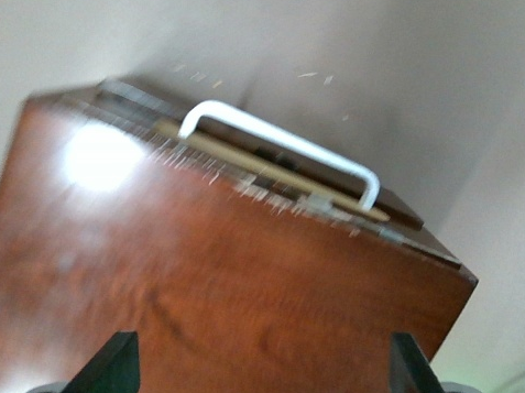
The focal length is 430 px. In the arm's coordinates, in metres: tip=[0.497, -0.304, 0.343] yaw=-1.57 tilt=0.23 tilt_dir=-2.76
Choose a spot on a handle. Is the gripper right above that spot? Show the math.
Handle: pixel (216, 110)
Where the gripper would land: (258, 212)
Gap right in the picture ≈ -0.029 m
Gap up in the picture ≈ 0.064 m
Picture right, in the arm's axes = (cos(yaw), sin(yaw)) = (cos(-1.57), sin(-1.57)) = (0.001, -1.000)
Picture up, in the arm's axes = (-sin(yaw), cos(yaw)) = (1.000, 0.001)
Move = gap right × picture right + gap up × picture up = -0.029 × (0.001, -1.000) + 0.064 × (1.000, 0.001) = (0.064, 0.029) m
New position = tip + move = (0.497, -0.304) + (0.064, 0.029) = (0.561, -0.275) m
Distance to move = √(0.064² + 0.029²) = 0.070 m
Lined up (within 0.02 m)? 0.070 ≥ 0.02, so no
